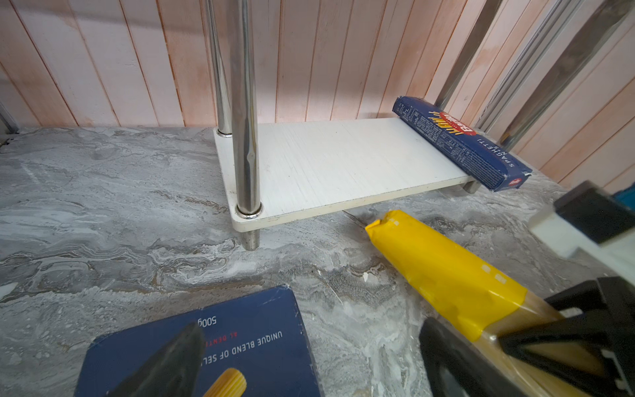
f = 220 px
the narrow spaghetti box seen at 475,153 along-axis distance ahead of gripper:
29.7 cm
